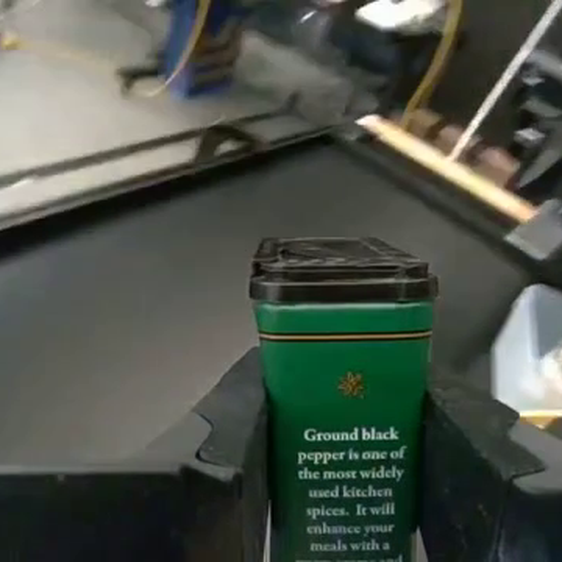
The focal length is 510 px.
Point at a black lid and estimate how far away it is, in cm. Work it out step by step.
Location: (309, 270)
Opposite edges: (253, 270), (428, 270)
Size in pixels = 428 - 253 = 175 px
Physical size ≈ 2.7 cm
Distance = focal length × physical size / size in pixels = 510 × 2.7 / 175 = 7.9 cm
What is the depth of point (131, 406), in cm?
33.1
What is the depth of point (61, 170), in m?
2.07
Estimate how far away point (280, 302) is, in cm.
7.7
